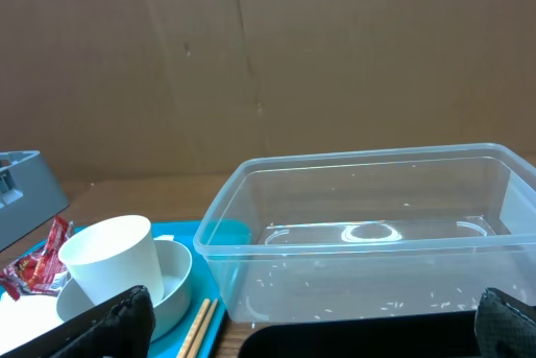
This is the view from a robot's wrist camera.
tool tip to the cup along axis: 158 mm
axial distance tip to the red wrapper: 217 mm
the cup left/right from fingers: left by 173 mm
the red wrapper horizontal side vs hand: left
